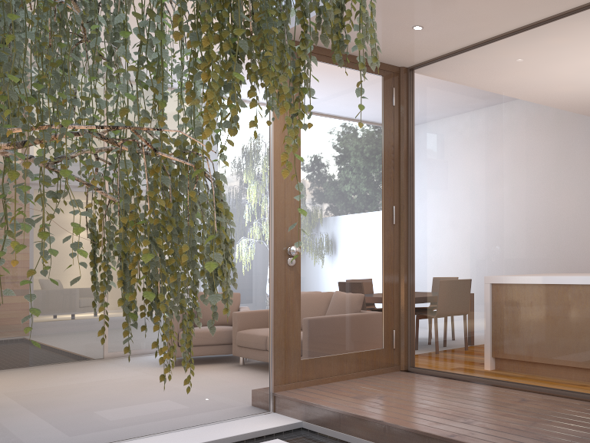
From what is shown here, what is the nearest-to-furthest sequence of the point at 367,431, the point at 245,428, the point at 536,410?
the point at 536,410 < the point at 367,431 < the point at 245,428

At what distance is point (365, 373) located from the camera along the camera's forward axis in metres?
5.01

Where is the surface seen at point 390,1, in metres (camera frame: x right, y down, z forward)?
(0.55, -1.34, 4.04)

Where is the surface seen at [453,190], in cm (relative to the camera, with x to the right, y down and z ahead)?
(114, -25, 479)

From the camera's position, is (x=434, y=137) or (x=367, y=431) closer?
(x=367, y=431)

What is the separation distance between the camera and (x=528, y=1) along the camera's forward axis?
3.81 metres

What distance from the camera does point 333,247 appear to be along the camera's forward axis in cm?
496

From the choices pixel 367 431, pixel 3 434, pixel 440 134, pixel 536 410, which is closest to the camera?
pixel 536 410

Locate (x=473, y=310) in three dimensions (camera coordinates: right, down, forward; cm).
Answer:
(126, 64, 453)

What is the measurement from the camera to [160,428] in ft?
14.2

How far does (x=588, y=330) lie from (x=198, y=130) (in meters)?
2.90

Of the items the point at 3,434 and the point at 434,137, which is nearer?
the point at 3,434

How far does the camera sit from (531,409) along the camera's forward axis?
11.4 feet

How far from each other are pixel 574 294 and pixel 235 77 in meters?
2.93

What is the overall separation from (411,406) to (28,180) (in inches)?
96.1

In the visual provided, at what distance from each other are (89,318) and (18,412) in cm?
57

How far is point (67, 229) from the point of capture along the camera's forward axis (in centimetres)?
417

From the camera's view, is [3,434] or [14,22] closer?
[14,22]

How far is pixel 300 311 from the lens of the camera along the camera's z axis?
479 cm

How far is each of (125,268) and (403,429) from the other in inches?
81.9

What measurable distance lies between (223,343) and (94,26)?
2853 mm

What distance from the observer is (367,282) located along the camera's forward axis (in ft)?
16.7

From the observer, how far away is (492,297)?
436cm
